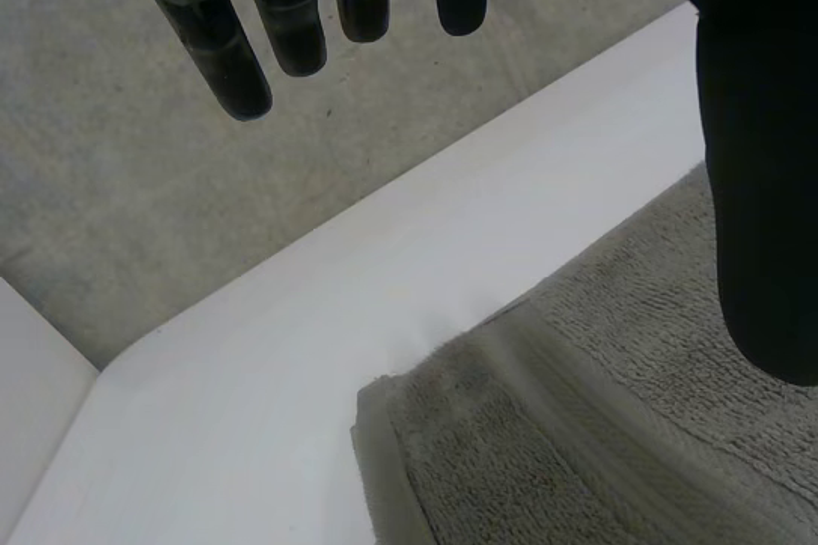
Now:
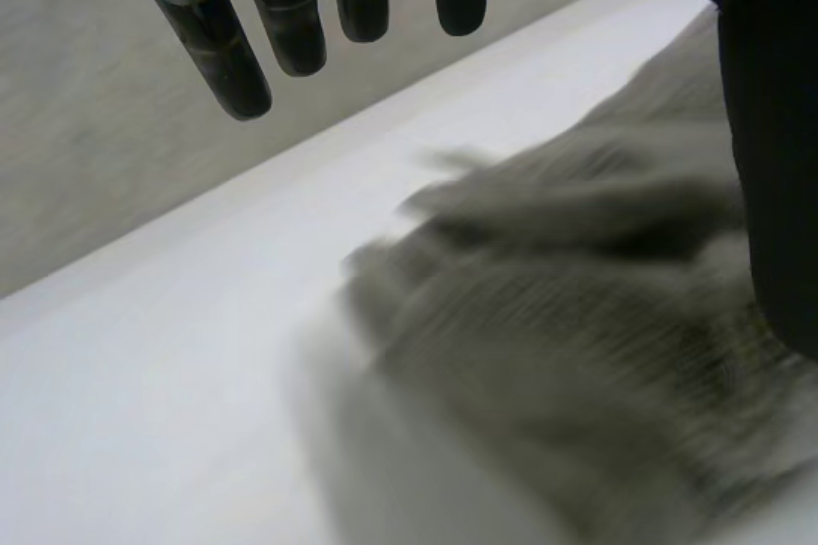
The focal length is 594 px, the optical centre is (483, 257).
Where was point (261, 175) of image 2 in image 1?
[483, 140]
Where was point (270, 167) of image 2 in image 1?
[489, 133]
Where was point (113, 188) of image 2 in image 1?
[352, 158]
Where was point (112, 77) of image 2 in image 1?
[354, 57]
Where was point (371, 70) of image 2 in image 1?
[571, 35]
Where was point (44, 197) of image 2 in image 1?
[299, 168]
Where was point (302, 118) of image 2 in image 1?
[509, 86]
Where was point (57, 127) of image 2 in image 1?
[311, 105]
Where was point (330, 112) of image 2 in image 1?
[534, 79]
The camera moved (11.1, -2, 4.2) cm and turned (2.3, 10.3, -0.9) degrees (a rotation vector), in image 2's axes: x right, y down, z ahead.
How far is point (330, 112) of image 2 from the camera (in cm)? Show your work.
Same point in image 1: (534, 79)
Lens distortion: small
Corrected for the turn = (534, 79) rotated by (-2.3, -10.3, 0.9) degrees = (430, 105)
Shift in x = 430 - 330 = 100 px
Pixels from centre = 430 - 483 = -53 px
Depth = (focal length * move right - pixels from centre * move ahead) / shift = (594 * 11.1 - (-53) * 4.2) / 100 = (6593.4 - (-222.6)) / 100 = 6816 / 100 = 68.2 cm
